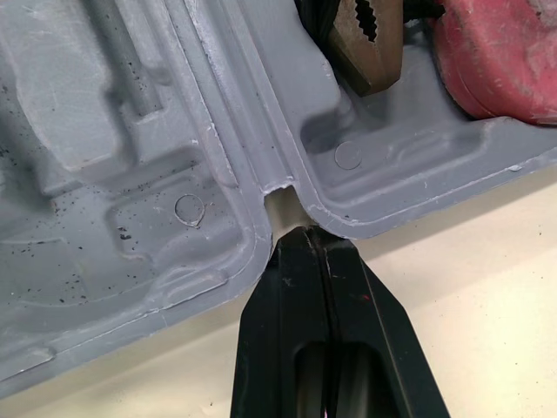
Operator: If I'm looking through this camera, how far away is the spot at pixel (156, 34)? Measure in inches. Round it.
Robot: 3 inches
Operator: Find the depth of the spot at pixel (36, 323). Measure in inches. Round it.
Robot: 3 inches
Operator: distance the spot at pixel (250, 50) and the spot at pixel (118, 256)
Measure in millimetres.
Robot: 66 millimetres
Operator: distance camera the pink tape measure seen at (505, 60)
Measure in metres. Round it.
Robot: 0.08 metres
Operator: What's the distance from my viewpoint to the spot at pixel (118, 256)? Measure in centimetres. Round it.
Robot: 10 centimetres
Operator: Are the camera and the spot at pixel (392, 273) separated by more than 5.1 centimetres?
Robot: yes
